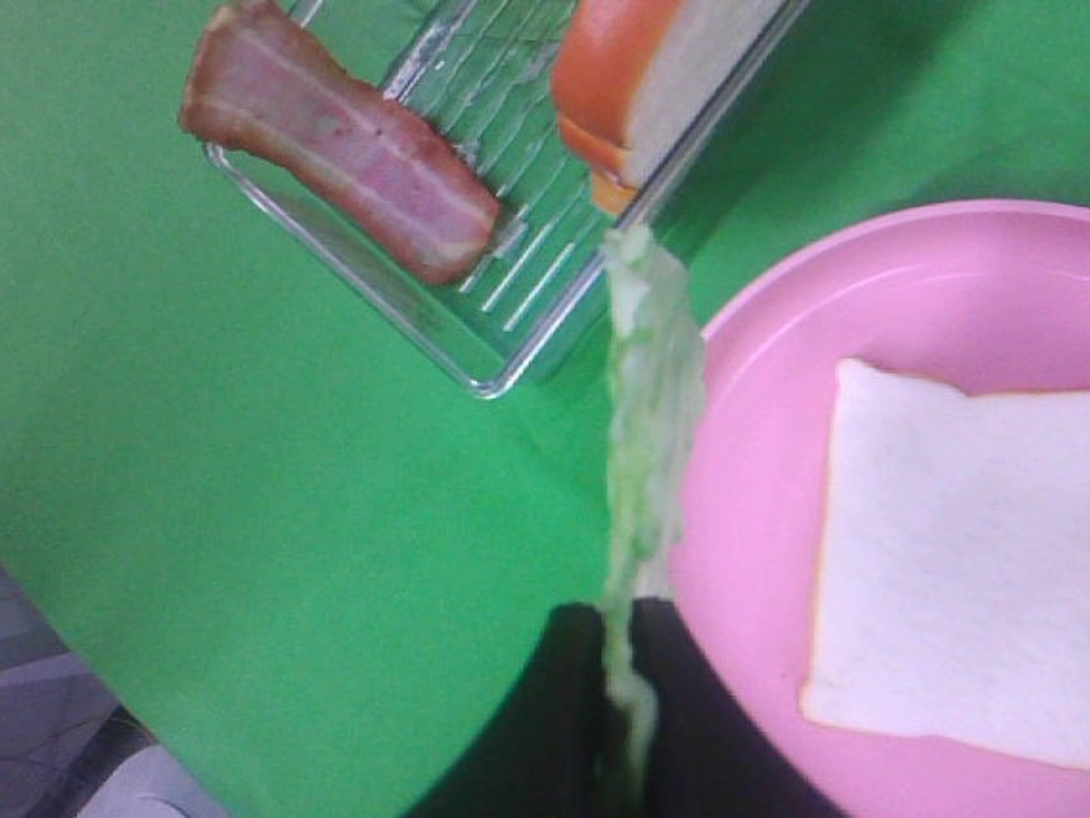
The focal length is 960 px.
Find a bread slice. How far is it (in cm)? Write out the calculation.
Position in the image: (1018, 602)
Opposite edges: (1008, 752), (1048, 396)
Apparent size = sqrt((1048 - 1008)^2 + (752 - 396)^2) = 358 px
Real size ≈ 9.5 cm
Depth = focal length * real size / apparent size = 960 * 9.5 / 358 = 25.5 cm
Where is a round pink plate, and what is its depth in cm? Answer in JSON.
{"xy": [979, 295], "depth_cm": 27.9}
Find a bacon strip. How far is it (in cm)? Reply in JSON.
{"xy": [269, 94], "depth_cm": 28.9}
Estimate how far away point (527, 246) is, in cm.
31.9
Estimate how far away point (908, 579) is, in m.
0.264
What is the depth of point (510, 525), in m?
0.320
